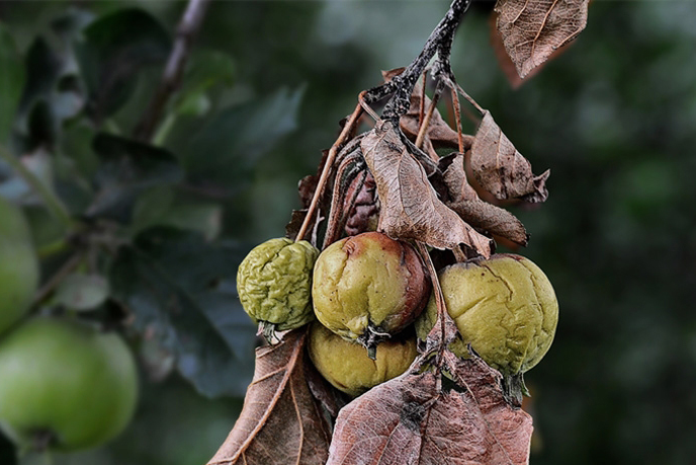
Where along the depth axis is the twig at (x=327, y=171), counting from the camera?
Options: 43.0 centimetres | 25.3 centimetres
25.3 centimetres
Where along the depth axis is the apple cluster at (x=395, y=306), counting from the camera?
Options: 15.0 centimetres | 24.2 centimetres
24.2 centimetres
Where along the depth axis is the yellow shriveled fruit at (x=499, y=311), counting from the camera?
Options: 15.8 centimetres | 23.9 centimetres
23.9 centimetres
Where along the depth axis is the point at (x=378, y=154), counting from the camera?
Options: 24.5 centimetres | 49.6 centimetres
24.5 centimetres
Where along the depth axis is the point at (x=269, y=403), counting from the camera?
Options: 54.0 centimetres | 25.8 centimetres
25.8 centimetres
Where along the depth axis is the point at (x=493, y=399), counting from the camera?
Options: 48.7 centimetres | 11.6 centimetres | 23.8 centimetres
23.8 centimetres
